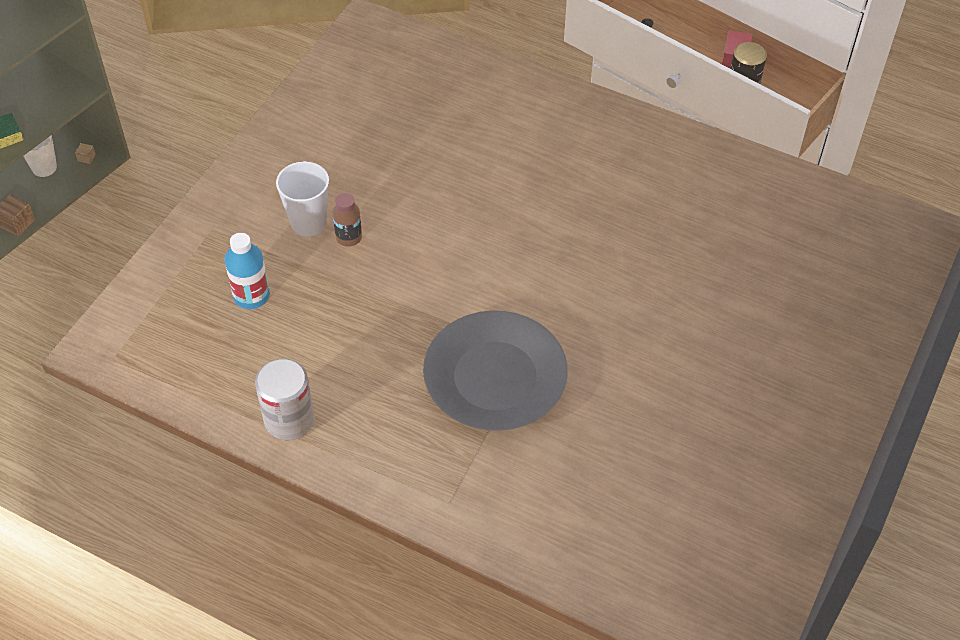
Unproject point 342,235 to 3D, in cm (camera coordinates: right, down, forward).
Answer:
(-21.9, -13.5, 220.9)

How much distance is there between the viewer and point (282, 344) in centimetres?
211.6

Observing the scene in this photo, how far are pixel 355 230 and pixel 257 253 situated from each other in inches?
7.30

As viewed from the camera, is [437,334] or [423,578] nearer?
[437,334]

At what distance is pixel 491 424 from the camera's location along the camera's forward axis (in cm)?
201.3

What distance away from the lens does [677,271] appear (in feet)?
7.228

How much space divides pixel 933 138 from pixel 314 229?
1.698 metres

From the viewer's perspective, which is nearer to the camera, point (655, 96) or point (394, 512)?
point (394, 512)

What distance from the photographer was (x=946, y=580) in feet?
8.487

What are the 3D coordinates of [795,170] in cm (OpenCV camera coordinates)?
(53.0, -25.1, 233.0)

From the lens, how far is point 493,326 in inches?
83.53

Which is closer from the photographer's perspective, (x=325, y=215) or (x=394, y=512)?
(x=394, y=512)

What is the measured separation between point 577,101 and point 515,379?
597 mm

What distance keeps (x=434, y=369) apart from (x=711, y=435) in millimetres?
420

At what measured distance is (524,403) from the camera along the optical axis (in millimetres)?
2048

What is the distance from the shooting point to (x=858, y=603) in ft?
8.396

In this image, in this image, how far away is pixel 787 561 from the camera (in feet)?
6.257
